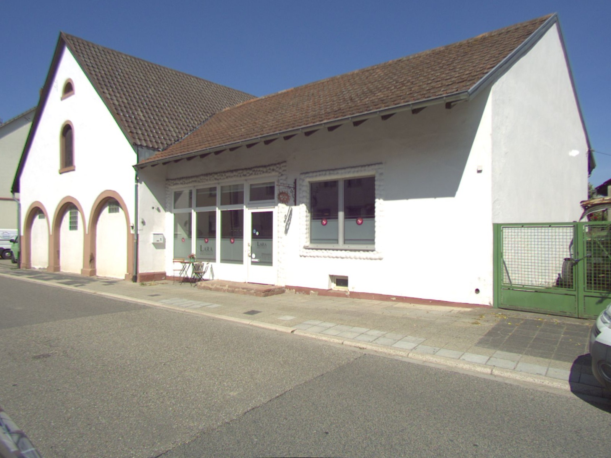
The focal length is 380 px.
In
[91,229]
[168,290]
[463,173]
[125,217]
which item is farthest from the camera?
[91,229]

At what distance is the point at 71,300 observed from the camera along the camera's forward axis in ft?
30.7

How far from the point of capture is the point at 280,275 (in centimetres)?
1029

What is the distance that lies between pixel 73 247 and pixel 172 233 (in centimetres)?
613

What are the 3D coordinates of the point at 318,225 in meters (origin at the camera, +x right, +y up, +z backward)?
(0.34, 0.10, -9.87)

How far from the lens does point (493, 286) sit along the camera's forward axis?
732cm

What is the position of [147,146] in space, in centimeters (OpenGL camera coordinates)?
(-545, 276, -1303)

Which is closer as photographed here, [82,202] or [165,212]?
[165,212]

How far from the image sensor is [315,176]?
31.8 ft

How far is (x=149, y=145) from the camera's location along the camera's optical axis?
13.2 m

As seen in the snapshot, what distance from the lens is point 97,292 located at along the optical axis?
1097 cm

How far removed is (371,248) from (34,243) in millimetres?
17845

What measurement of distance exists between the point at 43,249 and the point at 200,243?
35.0 ft

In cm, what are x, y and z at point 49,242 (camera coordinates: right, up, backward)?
(-1161, -58, -1711)

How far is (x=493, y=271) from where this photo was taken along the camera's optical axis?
23.9ft

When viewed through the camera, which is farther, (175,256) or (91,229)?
(91,229)

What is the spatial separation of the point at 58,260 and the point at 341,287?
556 inches

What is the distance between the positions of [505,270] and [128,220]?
11665 mm

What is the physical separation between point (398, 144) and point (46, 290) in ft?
36.0

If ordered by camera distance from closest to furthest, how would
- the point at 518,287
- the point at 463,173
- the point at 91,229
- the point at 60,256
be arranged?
1. the point at 518,287
2. the point at 463,173
3. the point at 91,229
4. the point at 60,256

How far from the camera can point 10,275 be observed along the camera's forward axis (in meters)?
16.5

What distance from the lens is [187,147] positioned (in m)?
12.1
